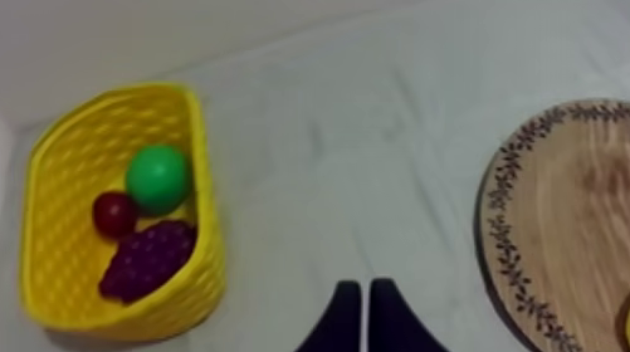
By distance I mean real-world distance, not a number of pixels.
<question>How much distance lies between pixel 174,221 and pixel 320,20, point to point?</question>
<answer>~308 millimetres</answer>
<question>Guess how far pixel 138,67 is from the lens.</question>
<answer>~589 millimetres</answer>
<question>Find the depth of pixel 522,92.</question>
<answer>~502 millimetres</answer>
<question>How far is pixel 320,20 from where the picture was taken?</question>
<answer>~590 millimetres</answer>
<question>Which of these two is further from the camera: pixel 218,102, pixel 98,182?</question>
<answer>pixel 218,102</answer>
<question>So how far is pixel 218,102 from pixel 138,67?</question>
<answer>~119 millimetres</answer>
